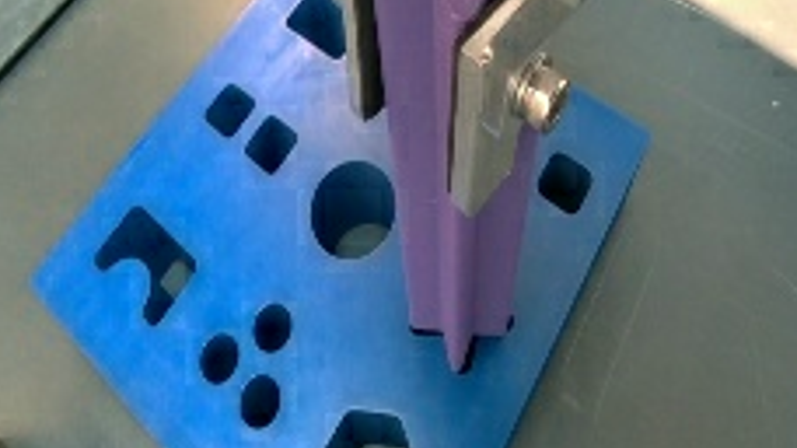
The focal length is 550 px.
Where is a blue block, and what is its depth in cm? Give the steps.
Pixel: (225, 215)
Opposite edges: (113, 179), (518, 414)
Span in pixels = √((518 − 113)² + (414 − 179)²) = 468 px
Actual span ≈ 22.7 cm
Depth = focal length × actual span ÷ span in pixels = 550 × 22.7 ÷ 468 = 26.7 cm
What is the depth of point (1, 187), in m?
0.359
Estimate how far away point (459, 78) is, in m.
0.117
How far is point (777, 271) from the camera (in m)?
0.293
